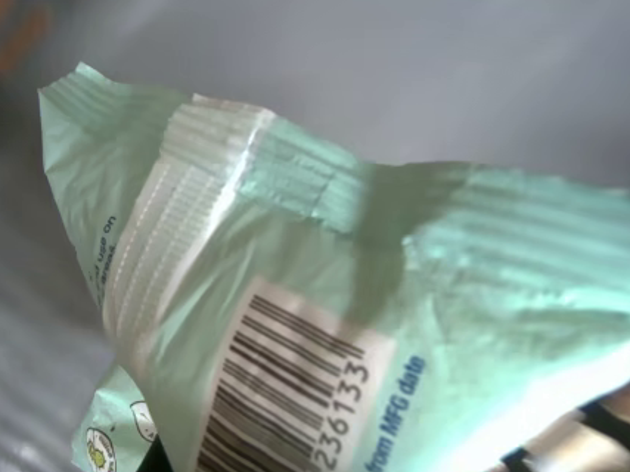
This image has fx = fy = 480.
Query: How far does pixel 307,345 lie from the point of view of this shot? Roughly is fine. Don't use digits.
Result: Three inches.
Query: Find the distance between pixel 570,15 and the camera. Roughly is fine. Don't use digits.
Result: Nine inches.
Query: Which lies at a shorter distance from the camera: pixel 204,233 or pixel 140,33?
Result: Pixel 204,233.
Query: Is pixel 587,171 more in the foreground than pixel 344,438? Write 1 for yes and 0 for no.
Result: 0
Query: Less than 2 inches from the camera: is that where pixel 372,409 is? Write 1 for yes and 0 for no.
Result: 0
